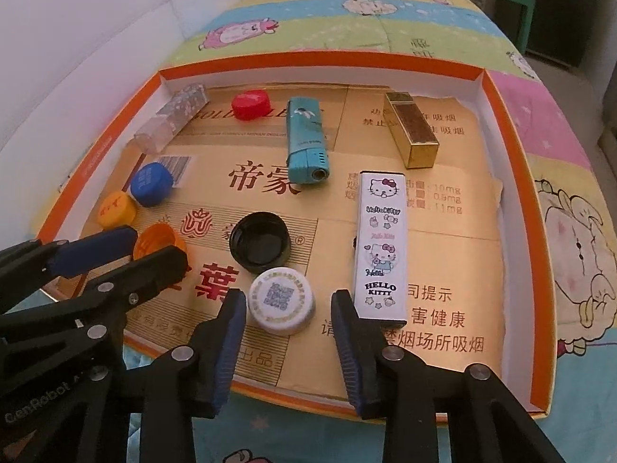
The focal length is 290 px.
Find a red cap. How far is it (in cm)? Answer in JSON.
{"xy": [251, 106], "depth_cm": 20.9}
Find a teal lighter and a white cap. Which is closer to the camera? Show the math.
Teal lighter: pixel (306, 139), depth ≈ 16.8 cm
White cap: pixel (280, 300), depth ≈ 12.4 cm
Compare the depths: 12.4 < 16.8
Closer: white cap
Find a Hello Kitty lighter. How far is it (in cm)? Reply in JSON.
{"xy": [382, 243], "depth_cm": 13.0}
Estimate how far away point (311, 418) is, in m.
0.10
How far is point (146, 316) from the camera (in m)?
0.14
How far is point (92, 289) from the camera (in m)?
0.09
